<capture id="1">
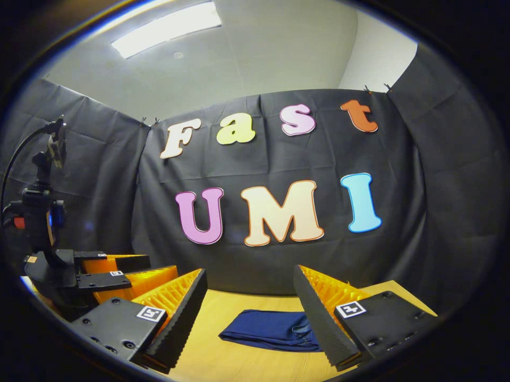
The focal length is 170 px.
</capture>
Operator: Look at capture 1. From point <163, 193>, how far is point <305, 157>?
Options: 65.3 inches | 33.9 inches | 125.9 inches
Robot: 33.9 inches
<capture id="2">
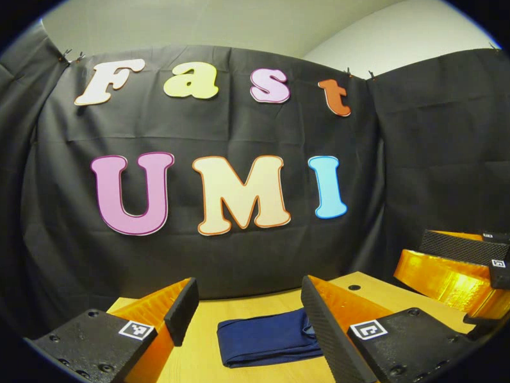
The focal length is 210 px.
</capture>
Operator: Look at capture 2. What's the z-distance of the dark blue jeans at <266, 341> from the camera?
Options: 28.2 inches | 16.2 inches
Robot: 16.2 inches
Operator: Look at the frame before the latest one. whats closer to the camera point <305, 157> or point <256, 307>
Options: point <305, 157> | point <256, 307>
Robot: point <256, 307>
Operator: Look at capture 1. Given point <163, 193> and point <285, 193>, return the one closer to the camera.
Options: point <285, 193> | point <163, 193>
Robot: point <285, 193>
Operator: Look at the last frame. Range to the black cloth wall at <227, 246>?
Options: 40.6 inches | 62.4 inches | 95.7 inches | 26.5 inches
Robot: 26.5 inches
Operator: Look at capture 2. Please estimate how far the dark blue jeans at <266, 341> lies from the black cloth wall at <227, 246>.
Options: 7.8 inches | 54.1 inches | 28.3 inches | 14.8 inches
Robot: 14.8 inches
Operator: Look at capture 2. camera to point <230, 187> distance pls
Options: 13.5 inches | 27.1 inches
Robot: 27.1 inches
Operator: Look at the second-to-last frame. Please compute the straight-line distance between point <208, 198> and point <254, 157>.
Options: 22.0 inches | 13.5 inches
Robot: 13.5 inches
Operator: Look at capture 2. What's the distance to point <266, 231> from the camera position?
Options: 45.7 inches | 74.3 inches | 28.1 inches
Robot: 28.1 inches
